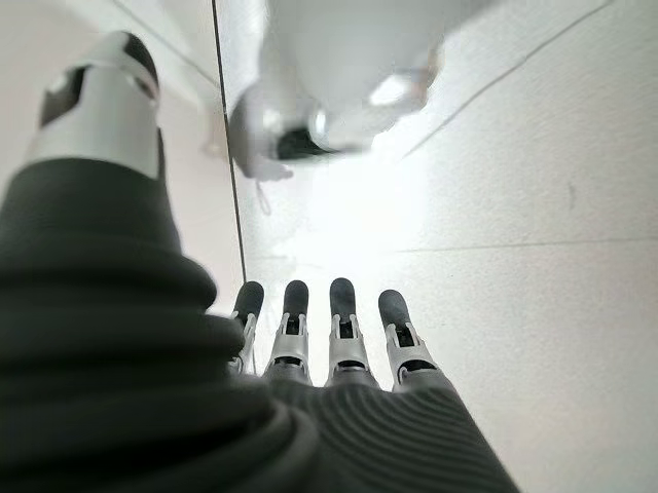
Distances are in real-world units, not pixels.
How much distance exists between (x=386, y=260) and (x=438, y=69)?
35.2 centimetres

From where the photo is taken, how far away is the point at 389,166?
594 millimetres

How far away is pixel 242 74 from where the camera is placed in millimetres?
528

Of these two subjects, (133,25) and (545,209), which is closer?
(133,25)

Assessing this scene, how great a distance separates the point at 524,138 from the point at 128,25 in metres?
0.637

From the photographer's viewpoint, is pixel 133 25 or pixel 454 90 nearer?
pixel 133 25

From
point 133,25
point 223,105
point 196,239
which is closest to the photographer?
point 133,25

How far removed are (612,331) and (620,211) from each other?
0.797ft

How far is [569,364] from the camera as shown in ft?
2.218

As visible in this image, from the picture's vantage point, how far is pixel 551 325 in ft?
2.173

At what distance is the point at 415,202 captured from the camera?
60.8cm

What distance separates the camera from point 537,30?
22.44 inches

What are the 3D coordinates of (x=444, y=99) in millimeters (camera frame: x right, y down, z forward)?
(245, -231, 582)

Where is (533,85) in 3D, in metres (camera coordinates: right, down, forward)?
(0.400, -0.253, 0.584)

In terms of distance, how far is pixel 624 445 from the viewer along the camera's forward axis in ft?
2.317

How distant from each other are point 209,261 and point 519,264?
1.932ft

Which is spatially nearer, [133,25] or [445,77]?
[133,25]

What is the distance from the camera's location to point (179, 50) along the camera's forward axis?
1.099ft

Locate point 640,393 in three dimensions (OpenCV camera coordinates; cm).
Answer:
(69.1, 34.3, 68.3)

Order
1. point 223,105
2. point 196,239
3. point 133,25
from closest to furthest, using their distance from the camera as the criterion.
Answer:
point 133,25 < point 196,239 < point 223,105

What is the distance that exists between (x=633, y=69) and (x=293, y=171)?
612 mm

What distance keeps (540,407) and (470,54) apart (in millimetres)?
715

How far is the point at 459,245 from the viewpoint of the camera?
62.8 centimetres
